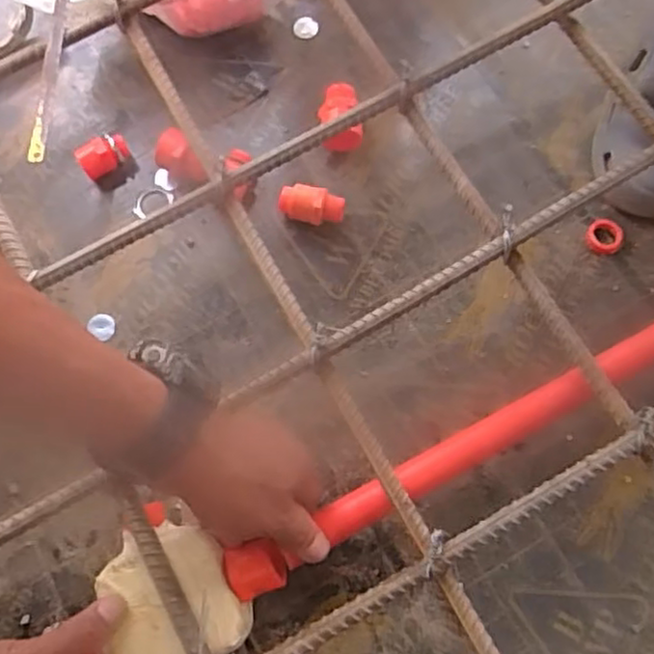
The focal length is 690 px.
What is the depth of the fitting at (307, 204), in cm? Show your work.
Edge pixels: (278, 198), (344, 211)
Physical size ≈ 5.3 cm
Size in pixels = √((344 - 278)² + (211 - 198)²) = 67 px
Distance = focal length · physical size / size in pixels = 690 · 5.3 / 67 = 54.6 cm
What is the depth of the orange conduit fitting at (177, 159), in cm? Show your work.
Edge pixels: (165, 129), (200, 184)
Physical size ≈ 5.2 cm
Size in pixels = √((200 - 165)² + (184 - 129)²) = 65 px
Distance = focal length · physical size / size in pixels = 690 · 5.2 / 65 = 55.2 cm
